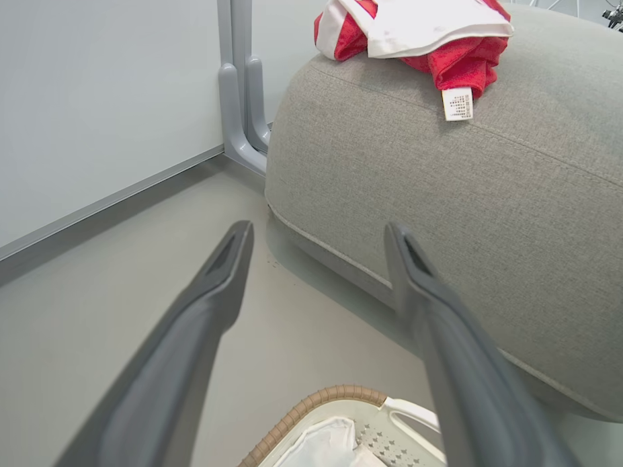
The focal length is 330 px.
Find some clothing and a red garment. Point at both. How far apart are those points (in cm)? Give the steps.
Clothing: at (433, 24), depth ≈ 28.3 cm
Red garment: at (460, 64), depth ≈ 29.5 cm
Offset across the image ≈ 4.1 cm
Depth offset = 29.5 − 28.3 = 1.2 cm
Distance = √(offset across the image² + depth offset²) = √(4.1² + 1.2²) = 4.3 cm
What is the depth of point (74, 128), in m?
0.445
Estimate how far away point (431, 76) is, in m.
0.314
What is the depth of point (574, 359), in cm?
31.4
